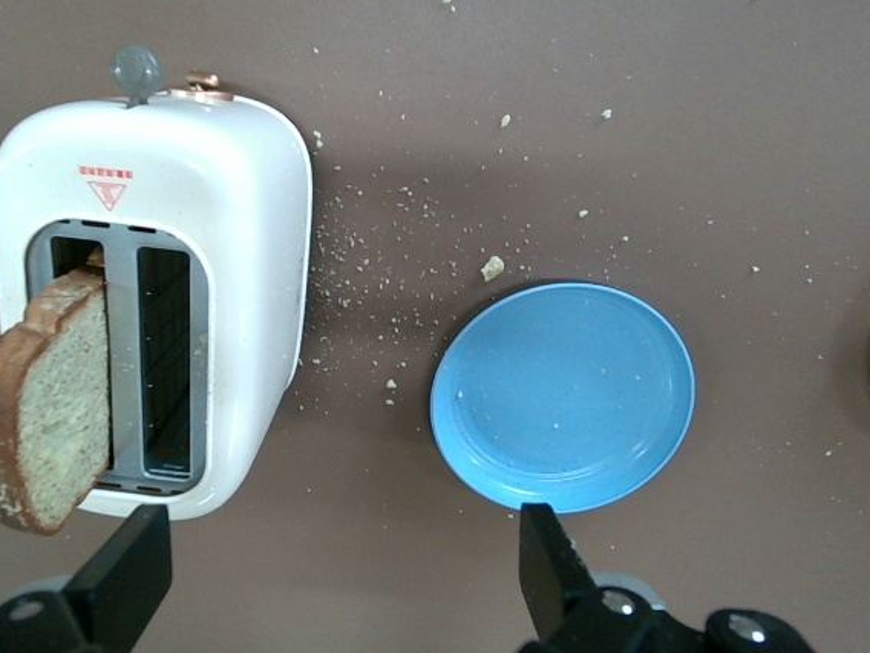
Is the white toaster located at x=143, y=301 farther than 40 cm from the gripper's fingertips by straight-line distance? Write 1 for yes and 0 for no.

0

Tell me if the blue plate located at x=564, y=396 is on the right or left side of the gripper as shown in the photo.

right

Is the white toaster located at x=143, y=301 at a smaller or larger distance from the camera than the blue plate located at x=564, y=396? Say closer or farther.

closer

